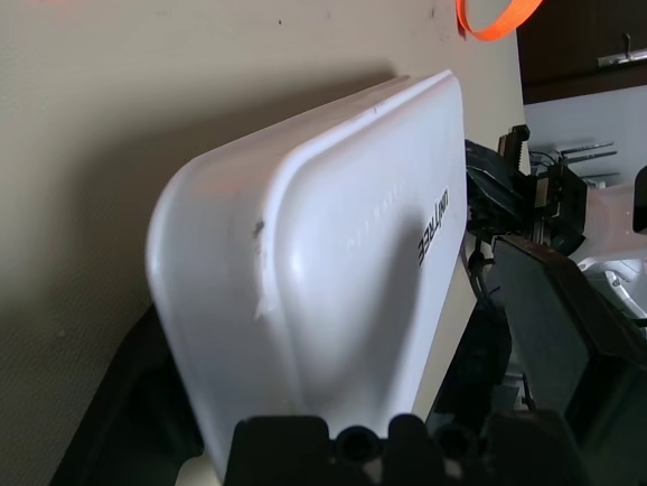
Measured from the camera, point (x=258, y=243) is 7.0 centimeters away.
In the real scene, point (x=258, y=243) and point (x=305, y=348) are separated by 2.0 centimeters, point to point.
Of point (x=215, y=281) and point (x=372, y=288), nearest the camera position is point (x=215, y=281).
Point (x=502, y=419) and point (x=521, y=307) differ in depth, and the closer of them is point (x=502, y=419).
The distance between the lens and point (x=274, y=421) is 6.7 centimeters.
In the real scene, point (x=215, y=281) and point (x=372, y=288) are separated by 4.2 centimeters, point to point.
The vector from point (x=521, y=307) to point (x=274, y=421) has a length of 6.7 centimeters.
